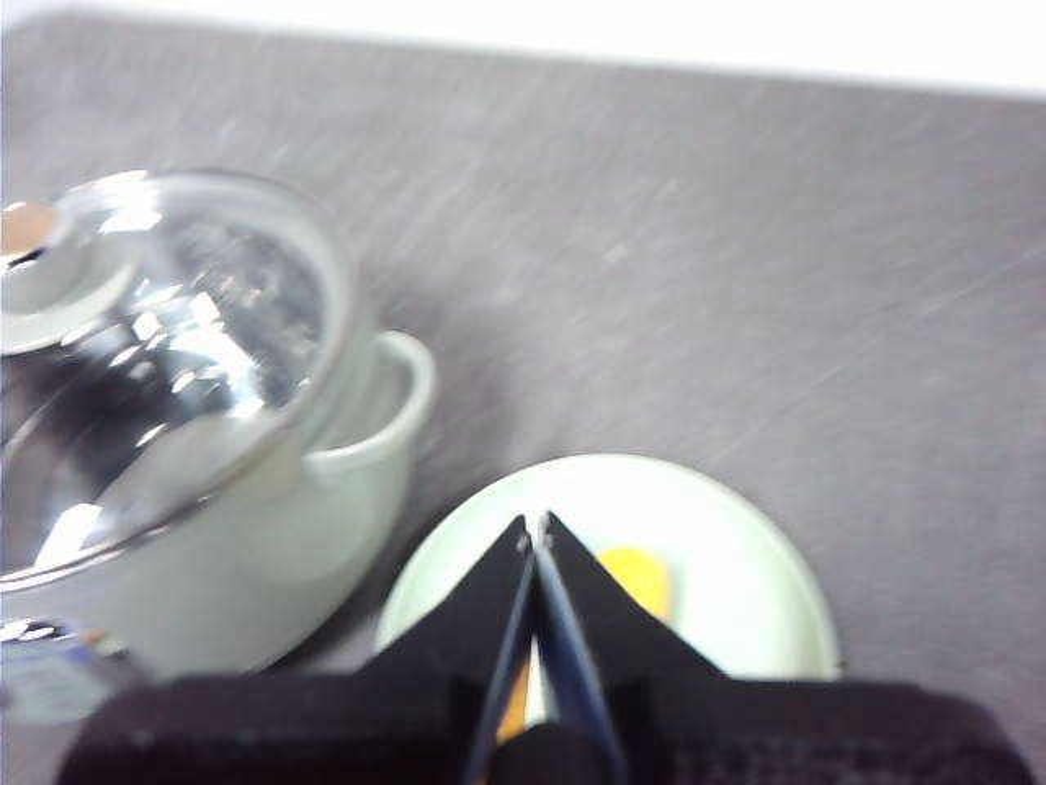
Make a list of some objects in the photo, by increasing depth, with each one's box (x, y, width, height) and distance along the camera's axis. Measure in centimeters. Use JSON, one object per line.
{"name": "yellow object", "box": [598, 546, 74, 75], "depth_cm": 33.4}
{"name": "white plate", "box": [378, 455, 462, 224], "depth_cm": 35.4}
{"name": "white pot with lid", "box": [0, 172, 435, 551], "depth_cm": 43.6}

